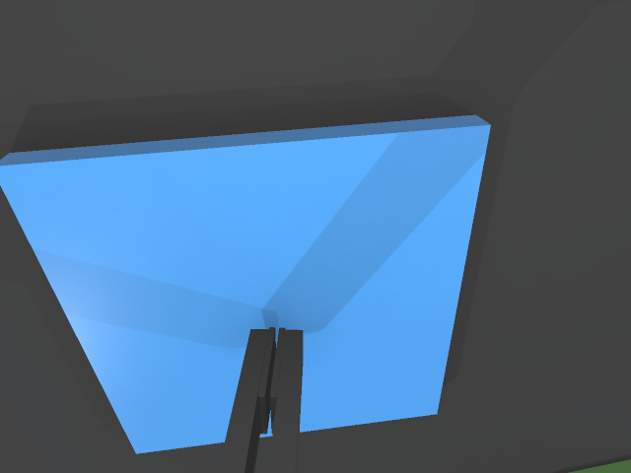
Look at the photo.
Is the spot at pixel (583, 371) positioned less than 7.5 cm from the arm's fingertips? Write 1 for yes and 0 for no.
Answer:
0
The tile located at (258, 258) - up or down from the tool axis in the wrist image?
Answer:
up
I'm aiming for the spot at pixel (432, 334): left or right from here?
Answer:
right
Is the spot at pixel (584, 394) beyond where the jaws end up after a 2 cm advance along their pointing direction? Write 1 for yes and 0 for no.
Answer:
1
